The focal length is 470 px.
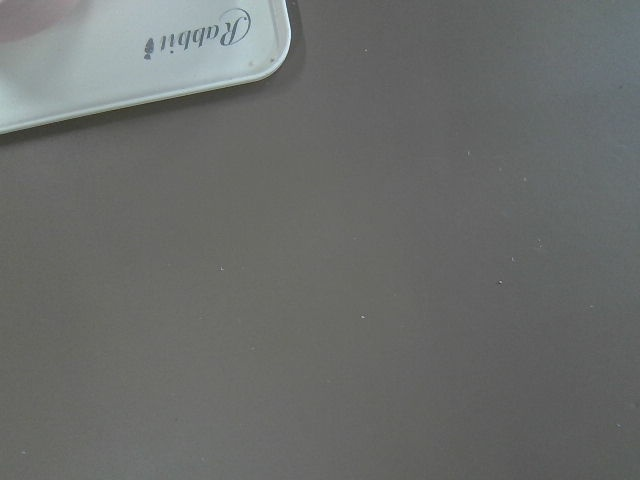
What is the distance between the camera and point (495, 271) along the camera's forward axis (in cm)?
35.4

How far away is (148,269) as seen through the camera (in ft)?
1.186

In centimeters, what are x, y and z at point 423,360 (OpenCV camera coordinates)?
(7.8, 9.0, 35.4)

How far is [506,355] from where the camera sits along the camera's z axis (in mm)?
353

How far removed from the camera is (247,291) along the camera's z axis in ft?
1.178

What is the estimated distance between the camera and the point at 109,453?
1.180 ft

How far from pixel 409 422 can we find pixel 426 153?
0.206 m

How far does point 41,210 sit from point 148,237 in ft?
0.289

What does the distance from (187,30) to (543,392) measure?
389 mm

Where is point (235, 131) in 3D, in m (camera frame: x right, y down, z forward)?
(-0.066, -0.086, 0.361)

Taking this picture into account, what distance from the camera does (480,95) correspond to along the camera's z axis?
357mm

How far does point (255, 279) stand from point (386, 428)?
0.497 feet

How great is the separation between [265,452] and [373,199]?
0.692 feet

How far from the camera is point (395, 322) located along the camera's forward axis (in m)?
0.355

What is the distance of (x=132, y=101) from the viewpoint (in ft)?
1.167

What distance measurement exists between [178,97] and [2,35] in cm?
14.1

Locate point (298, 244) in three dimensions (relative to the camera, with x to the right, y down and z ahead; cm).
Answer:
(-1.7, 0.1, 35.9)

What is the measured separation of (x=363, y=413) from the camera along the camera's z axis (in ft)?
1.165
